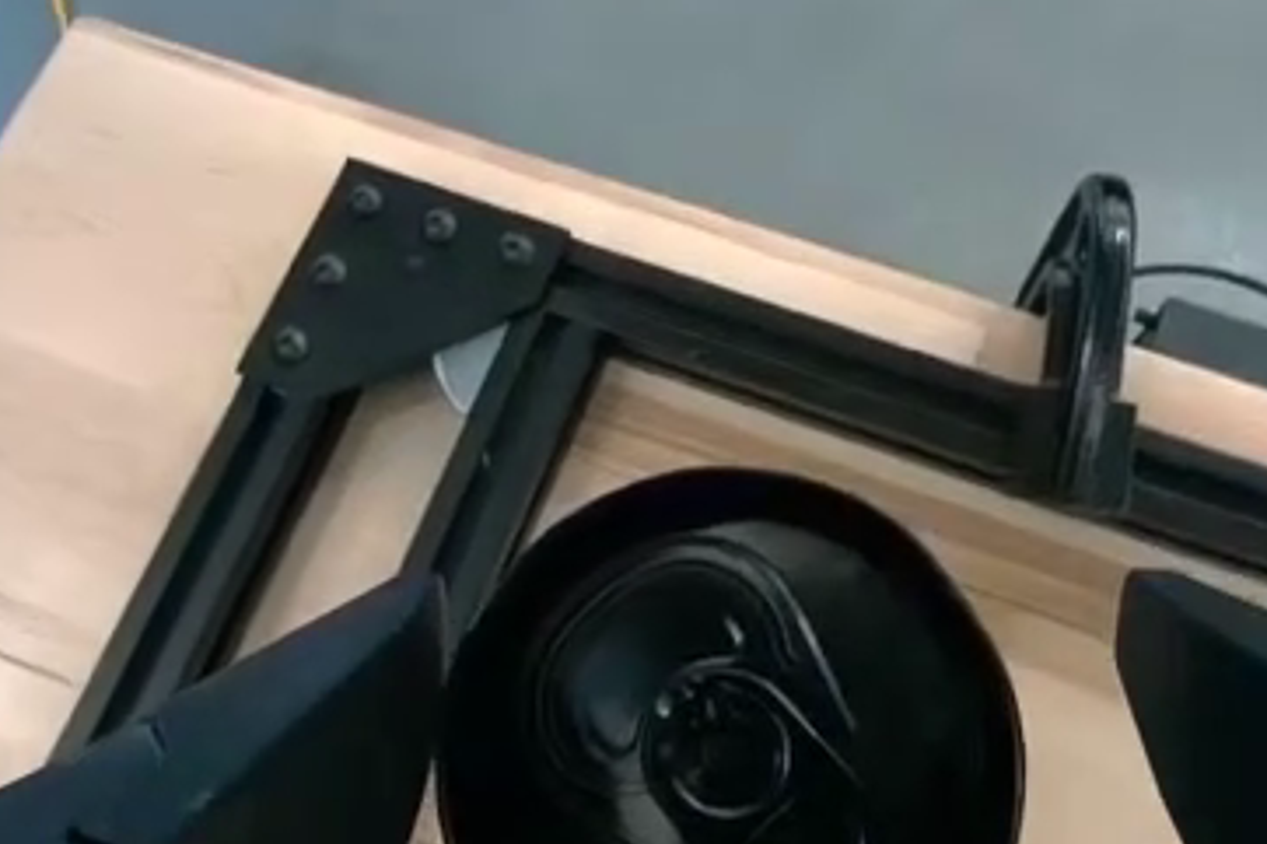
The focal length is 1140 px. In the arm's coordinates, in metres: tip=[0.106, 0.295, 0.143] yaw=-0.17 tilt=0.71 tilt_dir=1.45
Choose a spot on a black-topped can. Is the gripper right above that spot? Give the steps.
Black-topped can: pixel (729, 765)
Going straight down, the gripper lands at: (795, 626)
Gap right in the picture ≈ -0.006 m
Gap up in the picture ≈ -0.013 m
Picture right, in the arm's axes = (cos(yaw), sin(yaw)) = (cos(-0.17), sin(-0.17)) = (0.986, -0.169)
Picture up, in the arm's axes = (-sin(yaw), cos(yaw)) = (0.169, 0.986)
Move = gap right × picture right + gap up × picture up = -0.006 × (0.986, -0.169) + (-0.013) × (0.169, 0.986) = (-0.008, -0.012) m
Target = tip + move = (0.106, 0.295) + (-0.008, -0.012) = (0.098, 0.283) m
Distance to move = √((-0.008)² + (-0.012)²) = 0.014 m
Lined up (within 0.02 m)? 0.014 < 0.02, so yes
